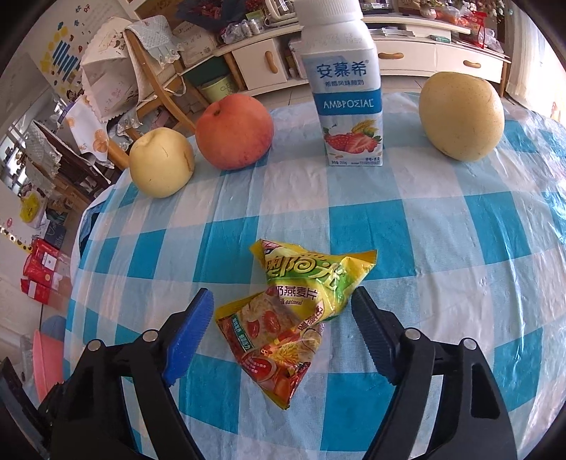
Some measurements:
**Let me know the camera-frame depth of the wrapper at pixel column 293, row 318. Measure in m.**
I'd estimate 0.098 m.

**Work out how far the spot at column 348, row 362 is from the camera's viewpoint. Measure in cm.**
About 10.7 cm from the camera.

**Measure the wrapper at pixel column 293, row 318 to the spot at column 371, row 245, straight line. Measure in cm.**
approx 7.3 cm

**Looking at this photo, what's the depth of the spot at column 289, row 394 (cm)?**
Maybe 8.1 cm.

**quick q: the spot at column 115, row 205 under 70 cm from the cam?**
yes

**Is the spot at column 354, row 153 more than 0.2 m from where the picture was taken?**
no

